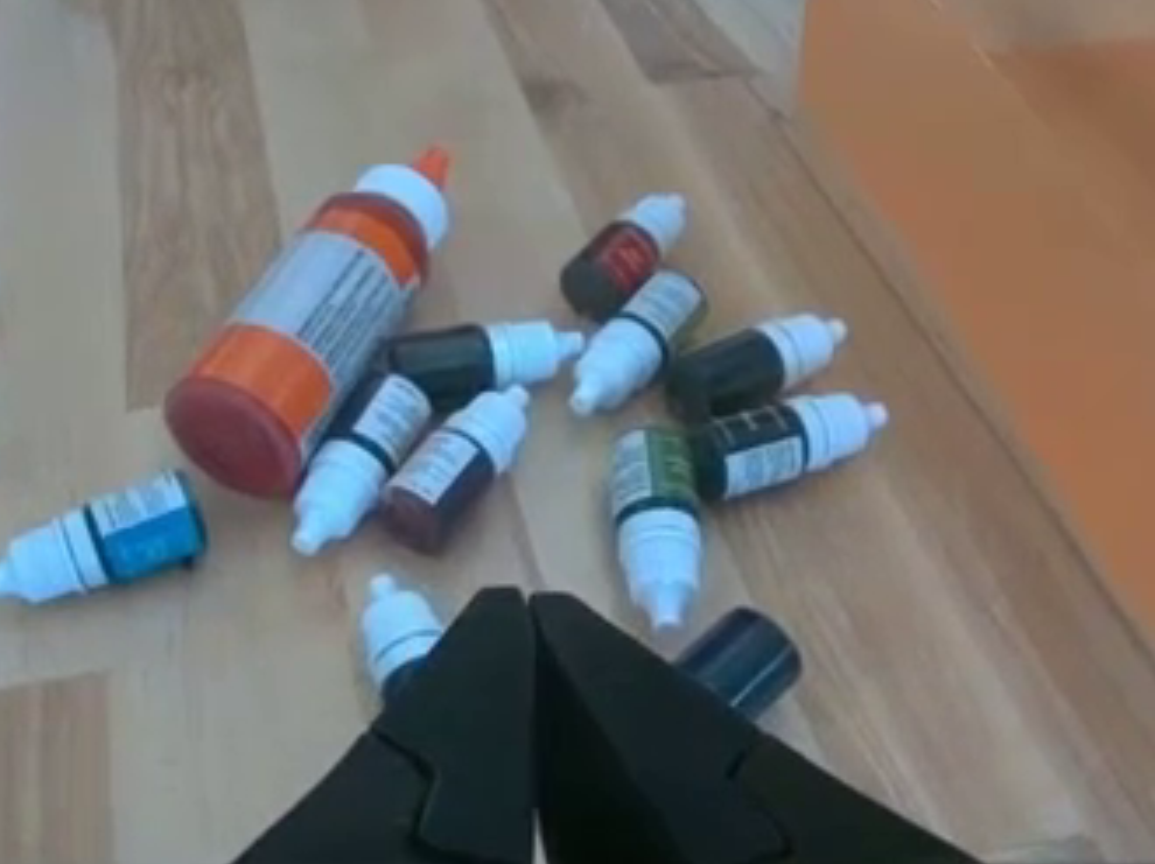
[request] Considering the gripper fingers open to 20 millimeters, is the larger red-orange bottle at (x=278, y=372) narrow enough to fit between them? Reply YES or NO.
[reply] NO
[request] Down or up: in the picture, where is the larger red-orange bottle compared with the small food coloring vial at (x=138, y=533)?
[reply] up
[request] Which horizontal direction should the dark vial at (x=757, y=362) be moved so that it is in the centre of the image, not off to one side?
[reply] left
